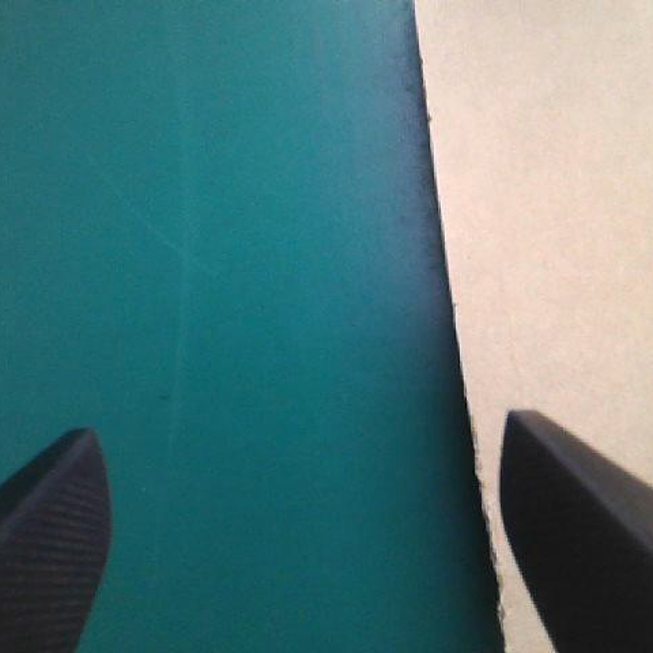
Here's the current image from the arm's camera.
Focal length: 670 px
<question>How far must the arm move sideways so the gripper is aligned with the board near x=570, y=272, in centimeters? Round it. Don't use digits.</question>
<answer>Eleven centimetres to the right.</answer>
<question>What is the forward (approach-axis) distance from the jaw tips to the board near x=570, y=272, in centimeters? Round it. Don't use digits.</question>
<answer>Fifteen centimetres.</answer>
